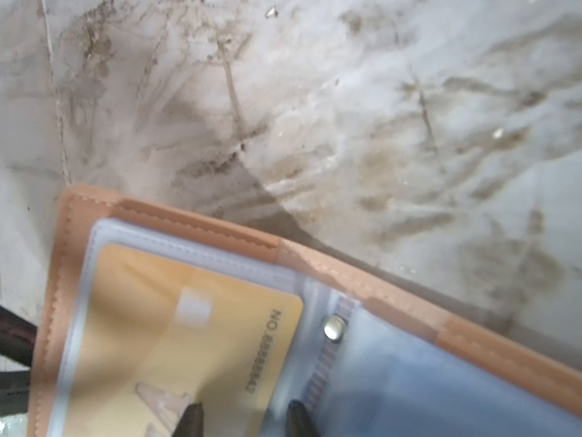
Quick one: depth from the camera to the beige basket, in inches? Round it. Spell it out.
Can't see any beige basket.
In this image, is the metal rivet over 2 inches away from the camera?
Yep.
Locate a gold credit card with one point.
<146, 347>
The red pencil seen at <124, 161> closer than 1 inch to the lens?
No red pencil in this image.
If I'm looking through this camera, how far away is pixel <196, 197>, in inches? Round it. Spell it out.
Five inches.
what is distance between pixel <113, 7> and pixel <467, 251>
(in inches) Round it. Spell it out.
Six inches.
